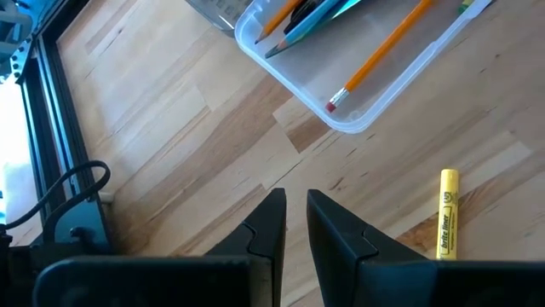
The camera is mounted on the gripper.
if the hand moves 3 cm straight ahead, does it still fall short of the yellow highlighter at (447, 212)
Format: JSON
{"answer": true}
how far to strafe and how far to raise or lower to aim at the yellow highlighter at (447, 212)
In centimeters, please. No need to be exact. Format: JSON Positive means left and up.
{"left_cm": -9, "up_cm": -3}
